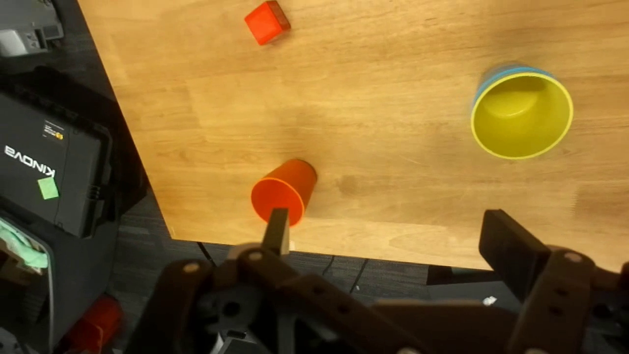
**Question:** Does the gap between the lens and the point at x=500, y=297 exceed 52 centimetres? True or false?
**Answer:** true

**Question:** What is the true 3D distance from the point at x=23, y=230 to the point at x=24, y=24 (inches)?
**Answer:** 31.0 inches

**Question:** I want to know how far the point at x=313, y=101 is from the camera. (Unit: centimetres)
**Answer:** 47.7 centimetres

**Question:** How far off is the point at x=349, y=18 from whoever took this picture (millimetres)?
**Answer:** 415 millimetres

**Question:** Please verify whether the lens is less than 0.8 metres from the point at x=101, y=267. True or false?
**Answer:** false

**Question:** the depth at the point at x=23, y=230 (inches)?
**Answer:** 56.8 inches

